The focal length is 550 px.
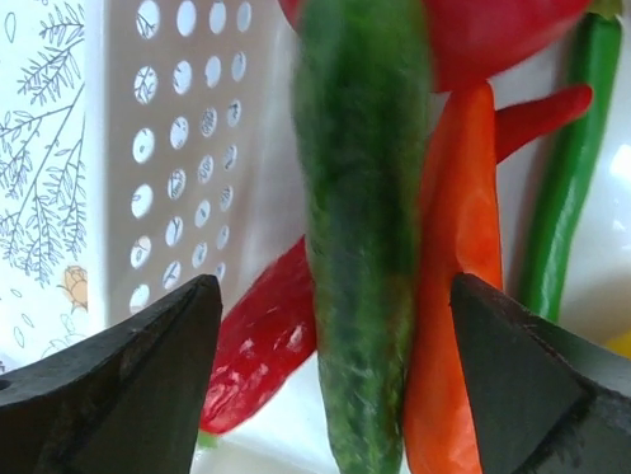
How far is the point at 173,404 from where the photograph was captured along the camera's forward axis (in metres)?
0.110

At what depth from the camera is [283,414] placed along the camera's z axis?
0.250 m

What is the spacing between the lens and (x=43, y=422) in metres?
0.064

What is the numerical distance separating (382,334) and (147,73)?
0.087m

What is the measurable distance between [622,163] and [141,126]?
0.141 metres

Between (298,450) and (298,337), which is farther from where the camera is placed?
(298,450)

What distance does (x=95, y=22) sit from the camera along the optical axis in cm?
11.2

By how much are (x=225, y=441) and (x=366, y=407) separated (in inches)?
5.10

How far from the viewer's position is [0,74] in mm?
226

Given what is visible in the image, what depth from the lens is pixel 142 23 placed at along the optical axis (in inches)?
4.74

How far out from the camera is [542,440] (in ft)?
0.271

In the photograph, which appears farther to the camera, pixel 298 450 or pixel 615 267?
pixel 298 450

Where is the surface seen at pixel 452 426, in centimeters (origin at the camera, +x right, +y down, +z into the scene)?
(4.1, 5.6, 16.1)

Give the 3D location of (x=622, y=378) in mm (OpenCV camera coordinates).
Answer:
(43, 20, 75)

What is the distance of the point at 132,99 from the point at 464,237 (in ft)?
0.288

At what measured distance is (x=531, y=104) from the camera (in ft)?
0.495

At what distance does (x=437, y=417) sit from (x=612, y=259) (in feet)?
0.259

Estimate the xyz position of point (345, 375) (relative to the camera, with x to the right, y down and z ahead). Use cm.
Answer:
(0.9, 3.9, 15.7)

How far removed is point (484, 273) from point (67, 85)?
0.574ft

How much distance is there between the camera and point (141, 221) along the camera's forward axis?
0.474 feet

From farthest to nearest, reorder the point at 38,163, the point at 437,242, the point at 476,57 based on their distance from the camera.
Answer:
the point at 38,163 > the point at 437,242 > the point at 476,57

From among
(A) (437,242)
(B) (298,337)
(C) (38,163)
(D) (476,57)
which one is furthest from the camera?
(C) (38,163)

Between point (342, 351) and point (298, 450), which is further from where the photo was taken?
point (298, 450)
